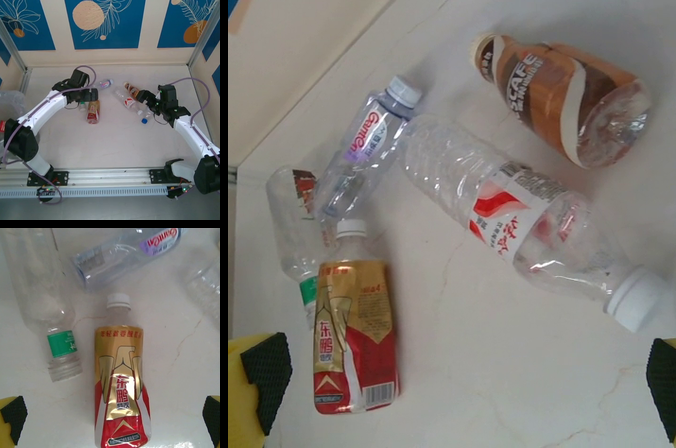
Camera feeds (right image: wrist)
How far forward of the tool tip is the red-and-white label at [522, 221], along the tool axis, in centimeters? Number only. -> 12
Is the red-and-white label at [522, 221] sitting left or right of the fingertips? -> right
